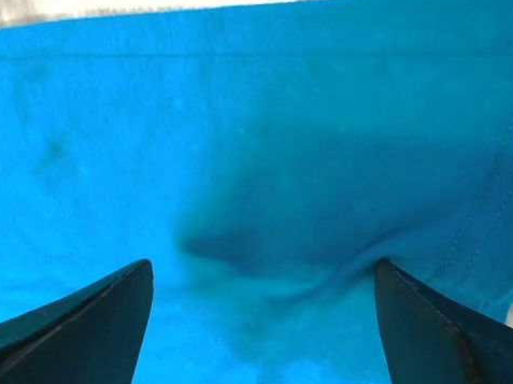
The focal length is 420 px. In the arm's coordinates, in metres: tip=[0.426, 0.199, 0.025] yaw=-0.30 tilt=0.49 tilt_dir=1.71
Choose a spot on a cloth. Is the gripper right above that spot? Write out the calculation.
Cloth: at (264, 150)
Where the gripper would land: (264, 262)
Gap right in the image ≈ 0.001 m
Gap up in the image ≈ 0.042 m
Image right, in the arm's axes = (cos(yaw), sin(yaw)) = (cos(-0.30), sin(-0.30)) = (0.955, -0.296)
Image up, in the arm's axes = (-sin(yaw), cos(yaw)) = (0.296, 0.955)
Move = gap right * image right + gap up * image up = 0.001 * (0.955, -0.296) + 0.042 * (0.296, 0.955) = (0.013, 0.040) m
New position = tip + move = (0.426, 0.199) + (0.013, 0.040) = (0.439, 0.239) m
Distance to move = sqrt(0.013^2 + 0.040^2) = 0.042 m
Lined up (within 0.02 m)? 0.042 >= 0.02, so no
